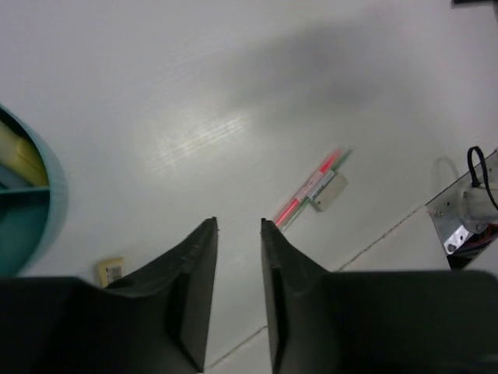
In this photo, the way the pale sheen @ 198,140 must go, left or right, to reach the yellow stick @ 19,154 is left.
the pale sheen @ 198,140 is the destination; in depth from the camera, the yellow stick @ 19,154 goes farther
